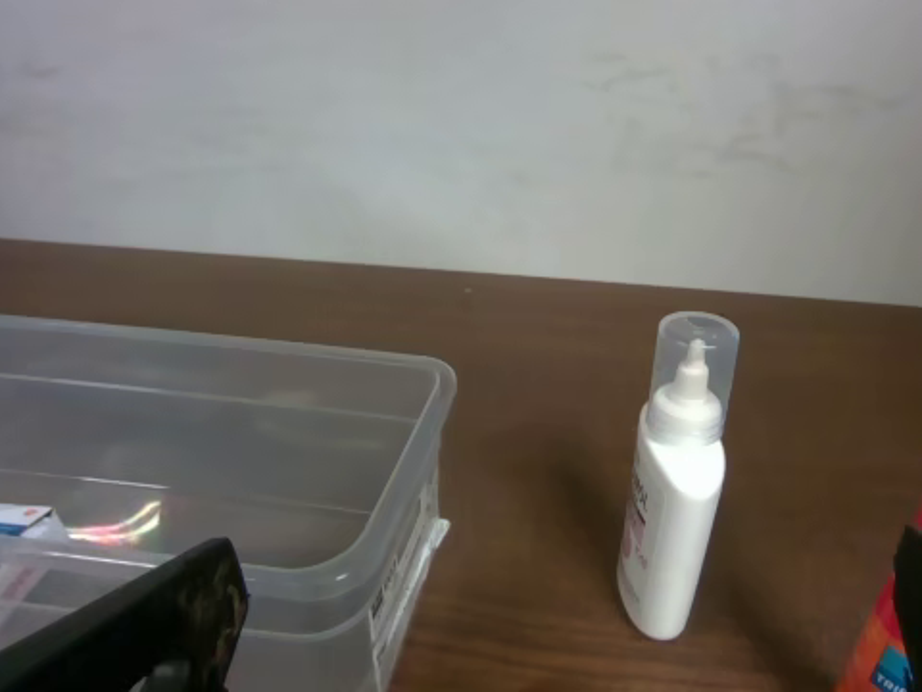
- What lateral direction should the gripper take to approach the container at (388, 416)?
- left
- Is the white pump bottle to the left or right of the gripper in the image?
- right
